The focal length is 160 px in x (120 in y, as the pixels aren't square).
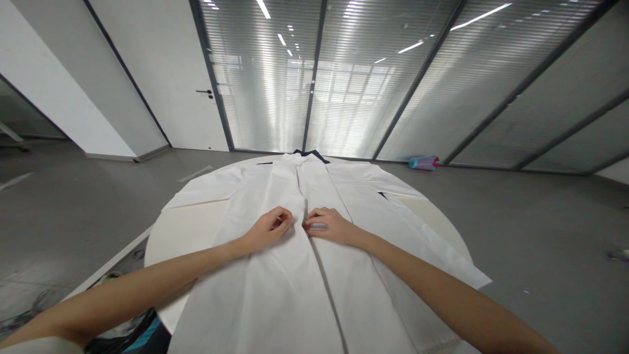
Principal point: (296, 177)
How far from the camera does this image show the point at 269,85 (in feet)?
10.871

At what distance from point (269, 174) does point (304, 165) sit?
15.5cm

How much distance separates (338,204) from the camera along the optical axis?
0.453 meters

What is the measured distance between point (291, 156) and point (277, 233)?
17.59 inches

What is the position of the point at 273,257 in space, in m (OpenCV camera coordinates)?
(-0.044, 0.209, 0.304)

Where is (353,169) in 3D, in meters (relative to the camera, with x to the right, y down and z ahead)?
(0.236, -0.042, 0.640)

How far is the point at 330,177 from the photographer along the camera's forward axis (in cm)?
58.9

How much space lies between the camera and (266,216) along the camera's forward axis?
32.3 centimetres

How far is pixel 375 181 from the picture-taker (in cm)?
58.2

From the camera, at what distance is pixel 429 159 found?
222.3 centimetres

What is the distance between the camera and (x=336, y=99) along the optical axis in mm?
6190

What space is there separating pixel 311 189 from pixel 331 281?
30.3cm

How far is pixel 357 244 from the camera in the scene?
314 mm

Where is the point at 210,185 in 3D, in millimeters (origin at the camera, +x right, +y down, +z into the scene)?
(-288, 37, 525)

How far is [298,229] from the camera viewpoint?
1.089 feet

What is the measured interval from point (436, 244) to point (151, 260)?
620 mm
